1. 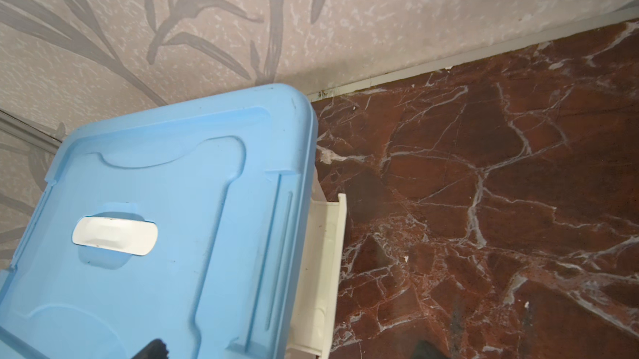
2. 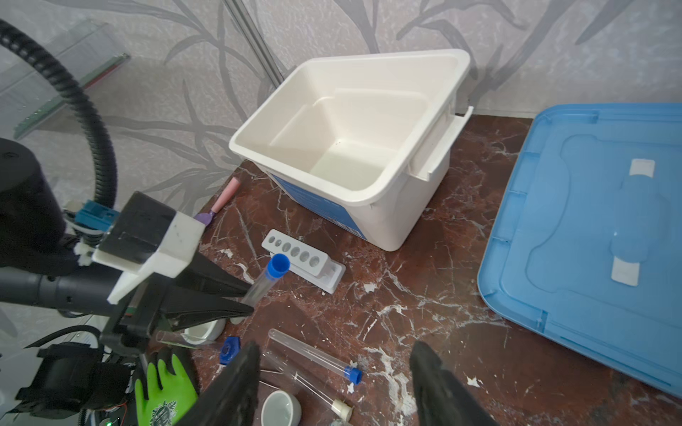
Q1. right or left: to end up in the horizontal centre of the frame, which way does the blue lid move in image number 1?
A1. right

